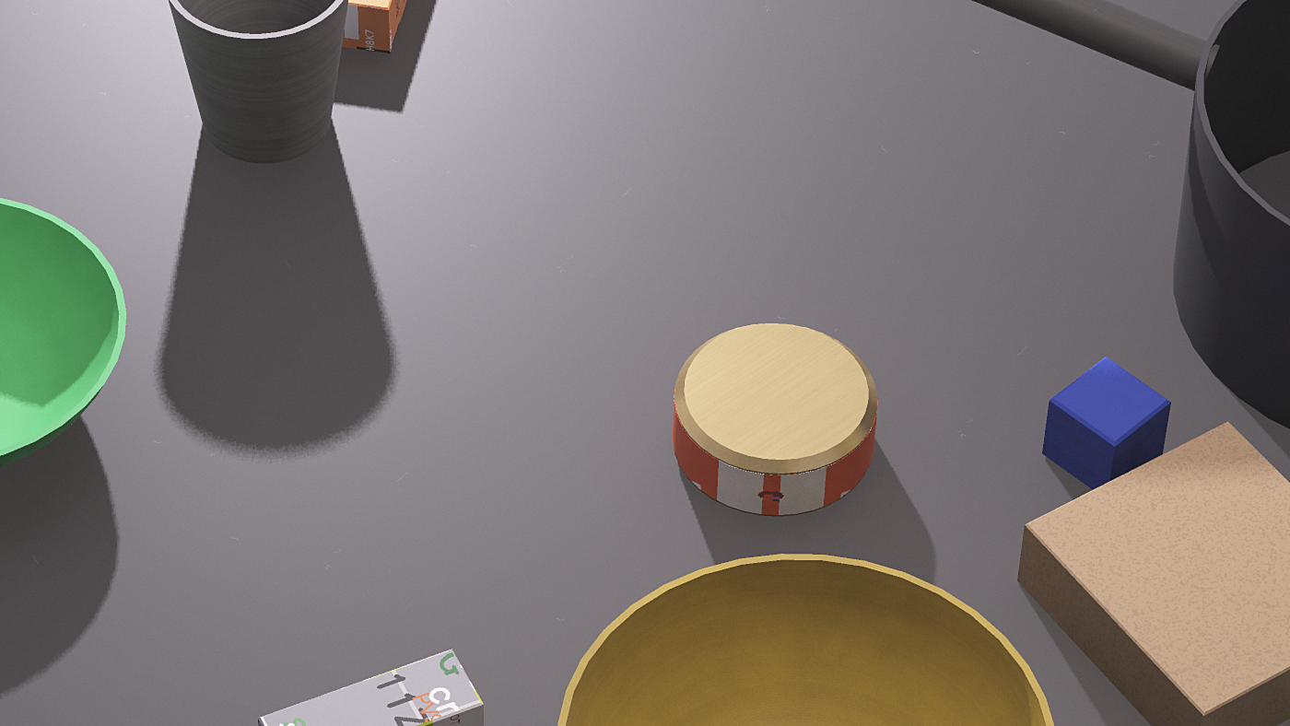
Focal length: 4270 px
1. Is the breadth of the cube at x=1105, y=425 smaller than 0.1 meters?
yes
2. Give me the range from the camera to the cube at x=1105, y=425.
approximately 1.8 meters
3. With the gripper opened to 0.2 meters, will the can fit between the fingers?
yes
